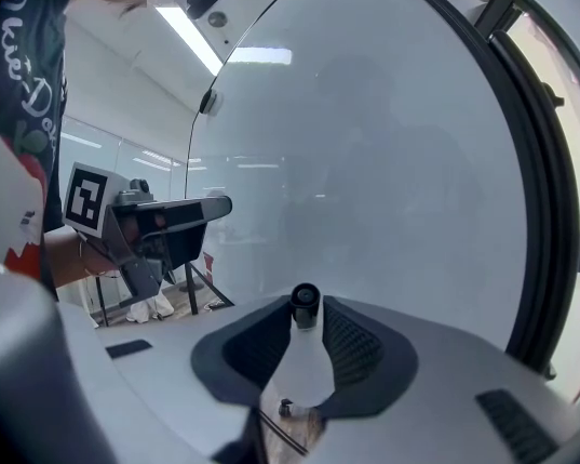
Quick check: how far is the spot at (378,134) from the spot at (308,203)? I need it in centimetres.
11.4 centimetres
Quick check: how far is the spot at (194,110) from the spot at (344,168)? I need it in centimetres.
399.7 centimetres
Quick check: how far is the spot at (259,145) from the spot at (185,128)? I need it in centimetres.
360.8 centimetres
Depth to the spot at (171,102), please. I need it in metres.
2.111 metres
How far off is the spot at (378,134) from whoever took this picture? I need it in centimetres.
12.5 centimetres
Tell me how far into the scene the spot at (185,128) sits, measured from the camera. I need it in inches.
102.3 inches
